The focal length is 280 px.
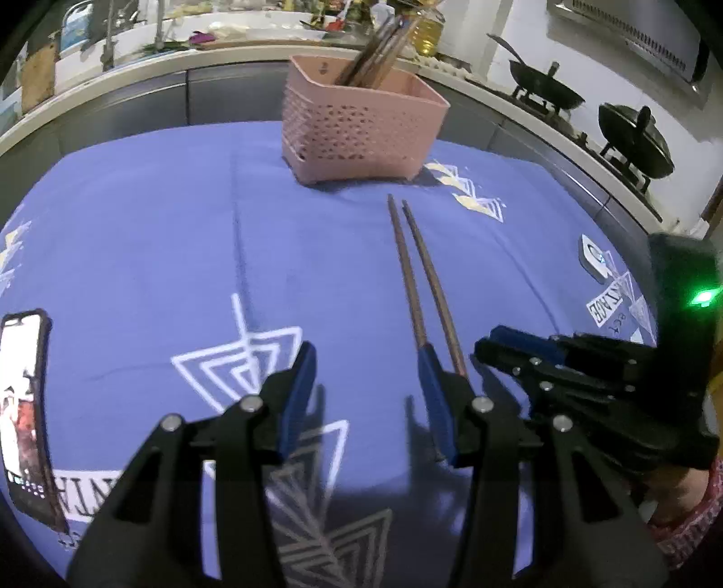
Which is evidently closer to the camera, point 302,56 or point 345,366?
point 345,366

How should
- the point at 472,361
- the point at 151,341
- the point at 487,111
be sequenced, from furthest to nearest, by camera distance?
the point at 487,111, the point at 472,361, the point at 151,341

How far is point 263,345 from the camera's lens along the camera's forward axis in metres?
0.156

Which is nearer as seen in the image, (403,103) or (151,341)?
(151,341)

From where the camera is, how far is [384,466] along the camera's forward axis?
13.3 centimetres

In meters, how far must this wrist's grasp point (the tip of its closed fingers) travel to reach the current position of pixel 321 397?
0.042

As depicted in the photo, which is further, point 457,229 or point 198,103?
point 198,103

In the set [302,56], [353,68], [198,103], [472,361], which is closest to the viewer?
[472,361]

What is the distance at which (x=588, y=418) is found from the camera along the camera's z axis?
80mm

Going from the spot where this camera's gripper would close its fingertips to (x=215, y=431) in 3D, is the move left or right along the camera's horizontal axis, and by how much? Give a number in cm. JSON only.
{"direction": "left", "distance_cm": 4.6}

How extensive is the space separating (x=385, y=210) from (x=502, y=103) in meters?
0.673

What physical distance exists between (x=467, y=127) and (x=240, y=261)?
838mm

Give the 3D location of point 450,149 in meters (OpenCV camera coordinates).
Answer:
(0.156, -0.253, 0.453)

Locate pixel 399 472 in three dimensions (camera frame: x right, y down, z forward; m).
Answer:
(0.019, 0.106, 0.132)

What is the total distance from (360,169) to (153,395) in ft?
0.882

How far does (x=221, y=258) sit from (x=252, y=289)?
3.8 cm

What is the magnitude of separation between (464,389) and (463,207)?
27.2 centimetres

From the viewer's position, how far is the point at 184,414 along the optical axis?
0.118 metres

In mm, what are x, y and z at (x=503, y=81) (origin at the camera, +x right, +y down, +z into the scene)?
(662, -989, 953)

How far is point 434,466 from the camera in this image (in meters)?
0.138

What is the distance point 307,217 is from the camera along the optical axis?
9.08 inches

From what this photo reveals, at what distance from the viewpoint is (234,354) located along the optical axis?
148 mm

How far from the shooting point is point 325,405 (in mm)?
146

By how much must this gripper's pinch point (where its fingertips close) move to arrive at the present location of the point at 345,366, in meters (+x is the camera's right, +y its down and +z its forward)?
(-0.012, 0.014, 0.033)

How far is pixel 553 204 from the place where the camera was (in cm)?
43.6

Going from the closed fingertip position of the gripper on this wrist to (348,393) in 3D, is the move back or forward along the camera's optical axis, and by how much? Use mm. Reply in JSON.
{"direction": "forward", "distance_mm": 23}

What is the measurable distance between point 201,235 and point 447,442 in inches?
8.36
